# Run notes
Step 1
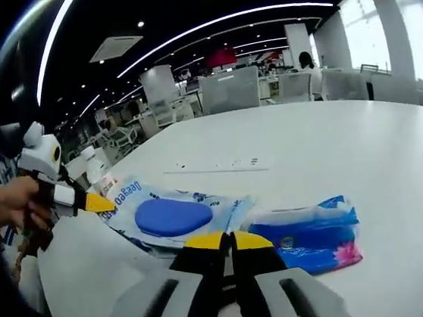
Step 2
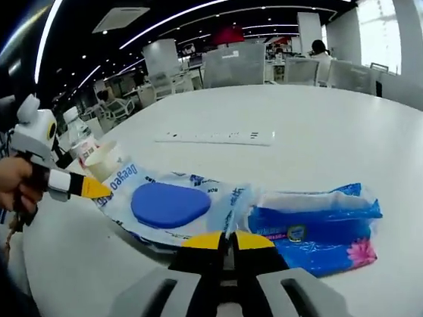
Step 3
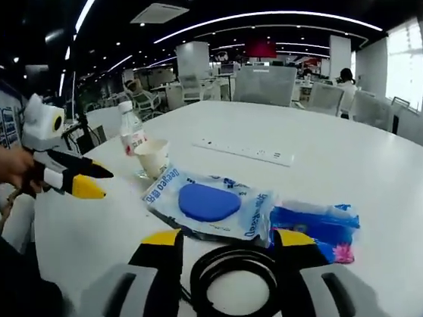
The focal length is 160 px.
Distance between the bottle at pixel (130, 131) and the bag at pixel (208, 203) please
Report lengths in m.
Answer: 0.218 m
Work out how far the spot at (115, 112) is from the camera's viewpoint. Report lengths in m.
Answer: 1.852 m
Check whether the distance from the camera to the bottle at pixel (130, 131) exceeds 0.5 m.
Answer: no
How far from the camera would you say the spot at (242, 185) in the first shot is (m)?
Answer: 0.310 m
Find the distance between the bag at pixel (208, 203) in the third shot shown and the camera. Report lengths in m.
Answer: 0.260 m
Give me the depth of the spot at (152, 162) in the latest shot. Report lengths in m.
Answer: 0.295 m
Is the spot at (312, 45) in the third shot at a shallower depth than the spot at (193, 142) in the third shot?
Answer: no
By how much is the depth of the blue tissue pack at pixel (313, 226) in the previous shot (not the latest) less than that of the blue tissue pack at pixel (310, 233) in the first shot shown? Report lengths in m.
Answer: 0.028 m
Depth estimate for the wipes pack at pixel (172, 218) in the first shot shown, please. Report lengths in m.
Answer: 0.176 m
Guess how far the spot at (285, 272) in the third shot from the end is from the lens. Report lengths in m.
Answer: 0.058 m
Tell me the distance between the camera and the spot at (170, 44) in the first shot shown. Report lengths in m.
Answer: 4.145 m
